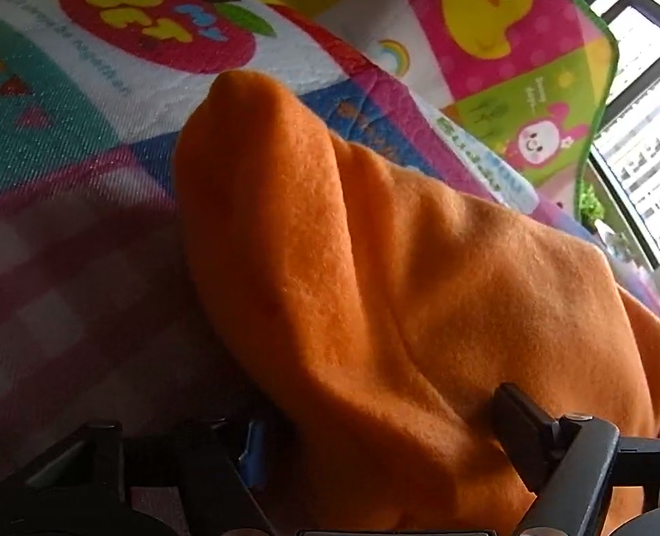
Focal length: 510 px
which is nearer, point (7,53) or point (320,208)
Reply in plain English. Point (320,208) is nearer.
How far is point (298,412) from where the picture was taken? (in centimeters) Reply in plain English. Maybe 11.9 cm.
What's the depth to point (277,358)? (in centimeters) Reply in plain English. Somewhere near 12.2 cm.
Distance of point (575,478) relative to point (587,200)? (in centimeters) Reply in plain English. roughly 240.4 cm
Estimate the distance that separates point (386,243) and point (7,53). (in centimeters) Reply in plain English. approx 18.9 cm
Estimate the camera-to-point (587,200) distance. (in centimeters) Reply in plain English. It's about 214.7 cm away.
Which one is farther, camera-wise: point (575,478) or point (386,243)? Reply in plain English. Point (386,243) sits farther back.
